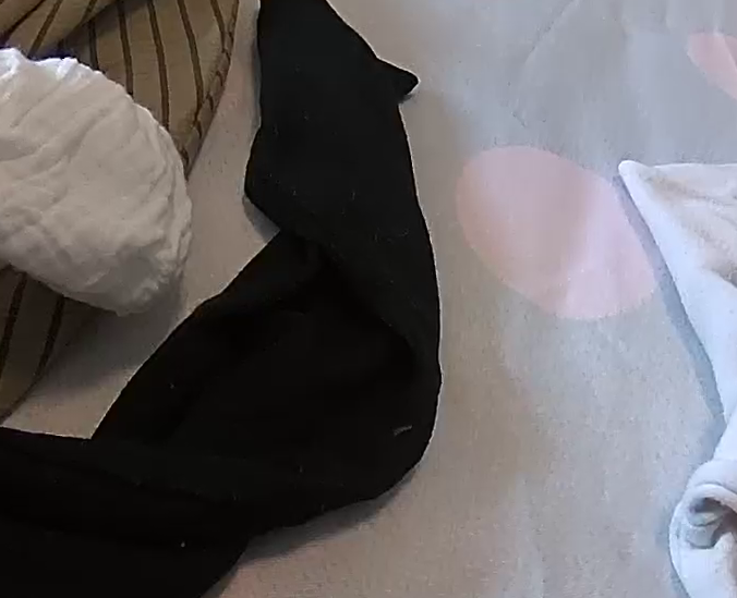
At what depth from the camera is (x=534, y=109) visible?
302 mm

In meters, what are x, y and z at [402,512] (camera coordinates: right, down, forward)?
(0.008, 0.049, 0.185)

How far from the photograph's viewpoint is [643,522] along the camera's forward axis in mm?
192

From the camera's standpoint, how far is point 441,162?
270 mm

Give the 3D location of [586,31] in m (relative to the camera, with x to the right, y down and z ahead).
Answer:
(0.096, -0.127, 0.358)

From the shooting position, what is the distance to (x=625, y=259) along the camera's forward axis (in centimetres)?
25.5

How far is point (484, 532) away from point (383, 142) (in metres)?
0.124

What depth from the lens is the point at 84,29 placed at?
26.9cm

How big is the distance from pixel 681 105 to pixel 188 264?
0.728 ft

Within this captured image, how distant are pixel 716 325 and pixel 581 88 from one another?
134 millimetres

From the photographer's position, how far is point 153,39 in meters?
0.274

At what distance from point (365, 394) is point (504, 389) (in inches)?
1.67

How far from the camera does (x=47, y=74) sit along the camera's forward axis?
18.3cm

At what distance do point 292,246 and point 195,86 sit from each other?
0.076 meters

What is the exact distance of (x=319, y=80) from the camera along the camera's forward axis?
0.851 ft

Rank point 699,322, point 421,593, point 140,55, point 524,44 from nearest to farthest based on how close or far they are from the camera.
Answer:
point 421,593, point 699,322, point 140,55, point 524,44

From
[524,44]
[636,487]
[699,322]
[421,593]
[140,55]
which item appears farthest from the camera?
[524,44]

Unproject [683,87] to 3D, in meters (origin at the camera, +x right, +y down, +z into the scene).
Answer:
(0.136, -0.099, 0.339)

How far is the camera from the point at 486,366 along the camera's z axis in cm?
21.8

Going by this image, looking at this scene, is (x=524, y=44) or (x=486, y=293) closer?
(x=486, y=293)

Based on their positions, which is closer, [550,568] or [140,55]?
[550,568]

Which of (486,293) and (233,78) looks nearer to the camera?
(486,293)

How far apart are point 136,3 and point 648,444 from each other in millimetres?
234
